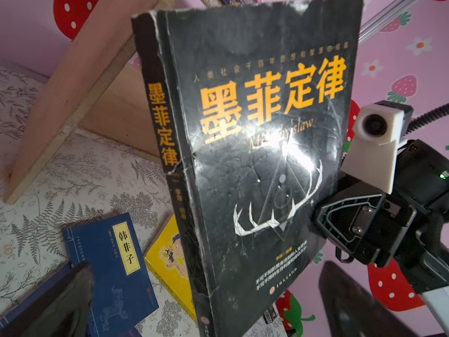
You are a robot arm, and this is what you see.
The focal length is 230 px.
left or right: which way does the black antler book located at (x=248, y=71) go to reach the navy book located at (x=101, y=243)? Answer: Left
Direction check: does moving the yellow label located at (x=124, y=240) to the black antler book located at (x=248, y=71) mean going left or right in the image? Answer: Right
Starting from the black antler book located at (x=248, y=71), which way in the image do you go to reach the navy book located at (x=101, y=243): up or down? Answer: Down
